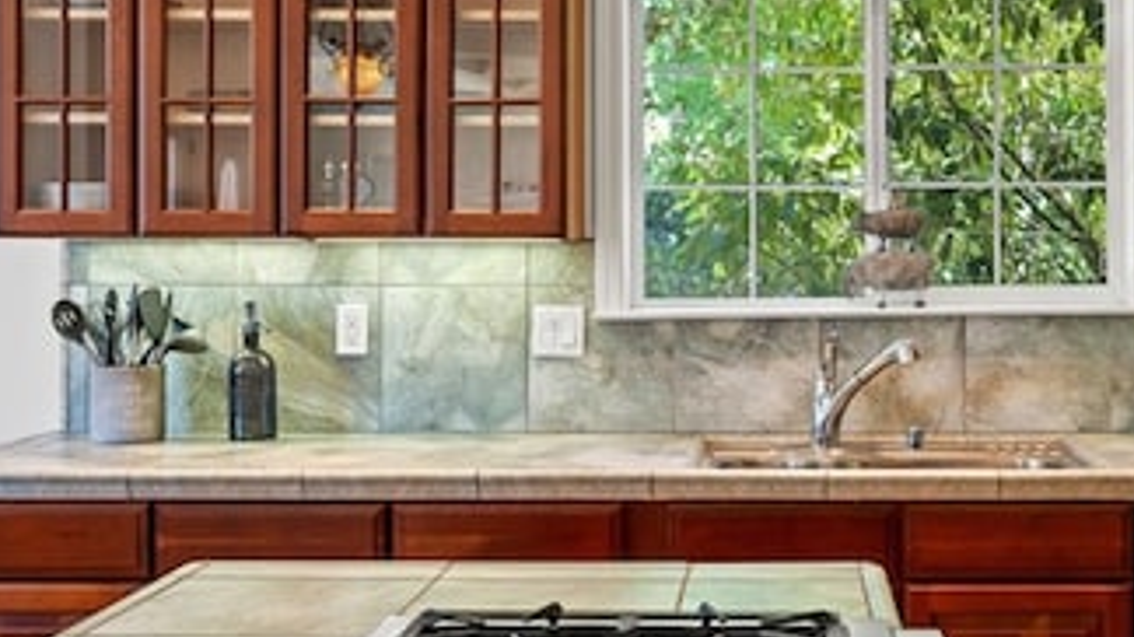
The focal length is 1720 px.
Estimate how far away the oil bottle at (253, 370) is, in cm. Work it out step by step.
Opposite edges: (253, 300), (253, 441)
Physical size ≈ 30.3 cm
Size in the image = 441 − 300 = 141 px
Depth = focal length × physical size ÷ size in the image = 1720 × 30.3 ÷ 141 = 369.6 cm
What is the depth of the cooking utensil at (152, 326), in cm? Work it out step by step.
Opposite edges: (152, 286), (152, 364)
Physical size ≈ 16.7 cm
Size in the image = 364 − 286 = 78 px
Depth = focal length × physical size ÷ size in the image = 1720 × 16.7 ÷ 78 = 368.3 cm
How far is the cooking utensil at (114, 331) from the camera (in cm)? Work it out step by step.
Opposite edges: (110, 288), (114, 365)
Physical size ≈ 16.5 cm
Size in the image = √((114 − 110)² + (365 − 288)²) = 77 px
Depth = focal length × physical size ÷ size in the image = 1720 × 16.5 ÷ 77 = 368.6 cm
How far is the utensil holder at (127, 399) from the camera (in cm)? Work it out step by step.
Opposite edges: (128, 365), (128, 444)
Physical size ≈ 16.5 cm
Size in the image = 444 − 365 = 79 px
Depth = focal length × physical size ÷ size in the image = 1720 × 16.5 ÷ 79 = 359.2 cm
